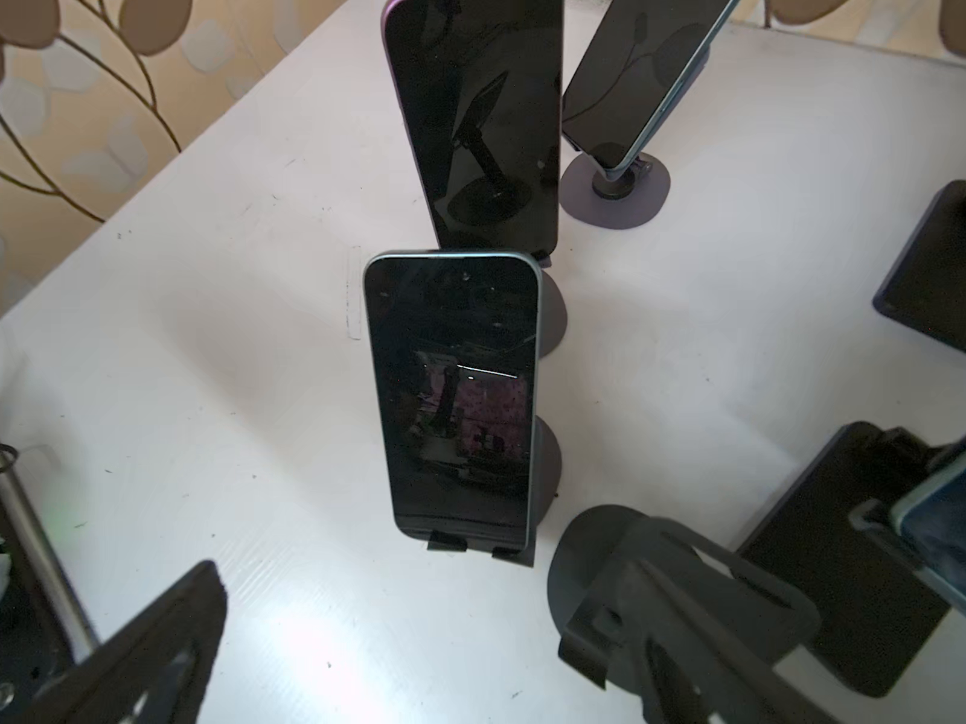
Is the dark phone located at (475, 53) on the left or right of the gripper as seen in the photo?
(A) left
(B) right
B
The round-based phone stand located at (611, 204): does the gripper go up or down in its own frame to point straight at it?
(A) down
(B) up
B
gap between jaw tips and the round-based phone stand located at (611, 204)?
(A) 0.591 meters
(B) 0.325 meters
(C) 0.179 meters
B
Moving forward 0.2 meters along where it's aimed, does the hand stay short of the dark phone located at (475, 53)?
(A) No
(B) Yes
A
